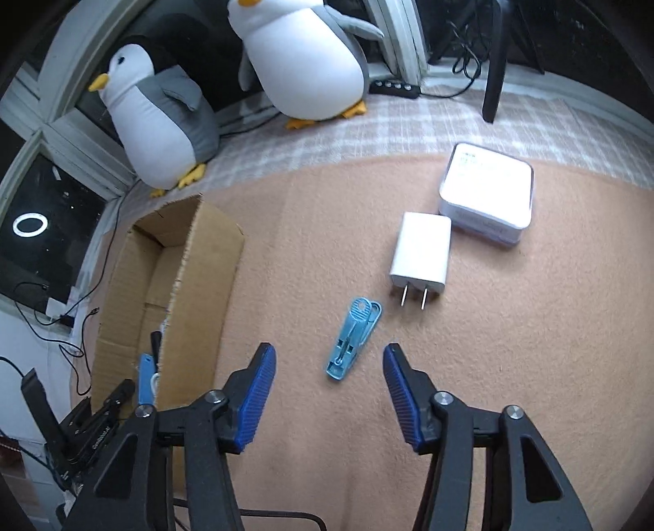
Q: Going by depth from the camera, is the spot at pixel column 238, row 362 the nearer one relative to the spot at pixel column 319, row 398? Return a boolean.
A: False
Q: Please report the distance between the lens and the spot at pixel column 379, row 154. Answer in cm.
A: Depth: 21.6 centimetres.
Q: Camera distance of the spot at pixel column 274, row 213? Answer in cm.
A: Roughly 23.2 centimetres.
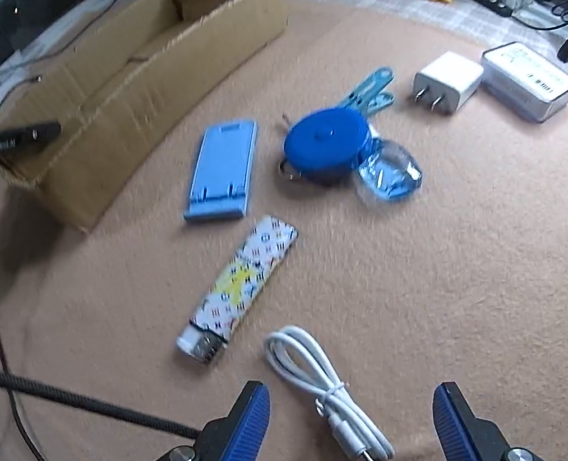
Q: Going by depth from the camera, is the spot at pixel column 248, row 301 the nearer one relative to the spot at pixel column 390, row 143? Return a boolean.
A: True
Q: Please report the distance between the lens and the spot at pixel column 453, row 430. Answer in cm.
A: Depth: 7.6 centimetres.
Q: Camera distance of the spot at pixel column 176, row 154? Answer in cm.
A: Roughly 23.5 centimetres.
